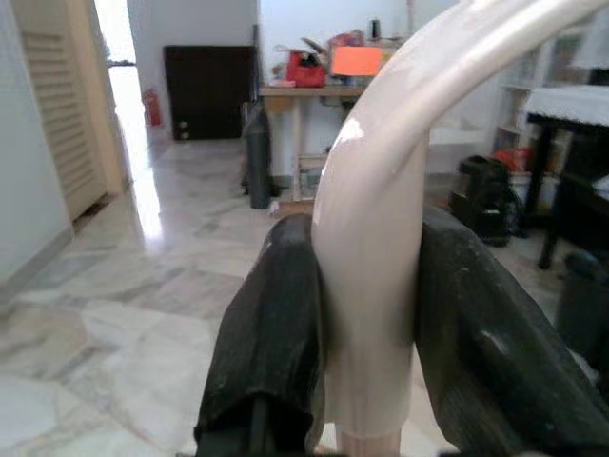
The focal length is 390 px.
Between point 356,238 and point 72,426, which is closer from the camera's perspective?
point 356,238

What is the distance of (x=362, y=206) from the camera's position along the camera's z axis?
66mm

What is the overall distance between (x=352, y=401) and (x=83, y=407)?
3.916 feet

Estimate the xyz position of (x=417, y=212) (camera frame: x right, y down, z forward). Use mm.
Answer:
(20, -1, 70)

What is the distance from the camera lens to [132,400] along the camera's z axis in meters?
1.033

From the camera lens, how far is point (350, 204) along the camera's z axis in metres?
0.066

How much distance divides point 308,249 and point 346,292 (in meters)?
0.011

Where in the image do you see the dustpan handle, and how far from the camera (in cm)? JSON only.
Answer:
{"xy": [371, 239], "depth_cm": 6.7}

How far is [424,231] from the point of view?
0.075 m

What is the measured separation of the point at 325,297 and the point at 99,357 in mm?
1335

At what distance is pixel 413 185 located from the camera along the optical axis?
0.068 meters

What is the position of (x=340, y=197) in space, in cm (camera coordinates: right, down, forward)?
(0.6, -0.4, 6.7)

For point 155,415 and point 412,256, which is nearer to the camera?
point 412,256

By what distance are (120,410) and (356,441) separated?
1.129 meters

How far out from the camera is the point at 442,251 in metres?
0.068

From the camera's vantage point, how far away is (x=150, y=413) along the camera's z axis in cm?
99.5

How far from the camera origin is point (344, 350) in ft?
0.266
